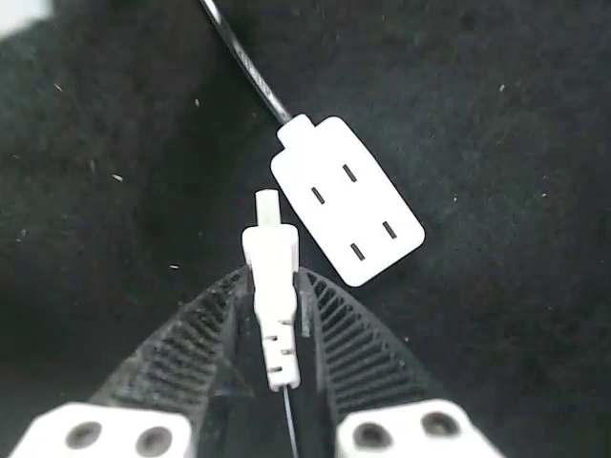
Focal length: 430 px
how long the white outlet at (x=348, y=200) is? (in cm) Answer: 6
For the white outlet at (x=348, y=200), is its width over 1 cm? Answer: yes
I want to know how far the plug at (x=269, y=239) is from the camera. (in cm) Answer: 13
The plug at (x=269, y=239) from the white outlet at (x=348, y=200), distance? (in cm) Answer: 3
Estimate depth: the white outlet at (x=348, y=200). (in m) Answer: 0.14
